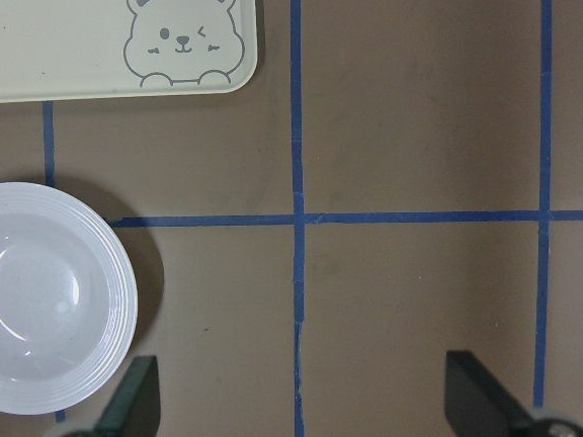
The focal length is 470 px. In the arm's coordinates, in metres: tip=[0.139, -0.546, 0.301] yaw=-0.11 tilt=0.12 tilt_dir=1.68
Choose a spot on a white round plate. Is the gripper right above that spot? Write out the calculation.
White round plate: pixel (37, 285)
Where the gripper would land: (285, 252)
Gap right in the picture ≈ -0.247 m
Gap up in the picture ≈ -0.027 m
Picture right, in the arm's axes = (cos(yaw), sin(yaw)) = (cos(-0.11), sin(-0.11)) = (0.994, -0.110)
Picture up, in the arm's axes = (-sin(yaw), cos(yaw)) = (0.110, 0.994)
Move = gap right * picture right + gap up * picture up = -0.247 * (0.994, -0.110) + (-0.027) * (0.110, 0.994) = (-0.248, 0.000) m
New position = tip + move = (0.139, -0.546) + (-0.248, 0.000) = (-0.109, -0.546) m
Length of the move = sqrt((-0.248)^2 + 0.000^2) = 0.248 m
Lined up (within 0.02 m)? 0.248 >= 0.02, so no
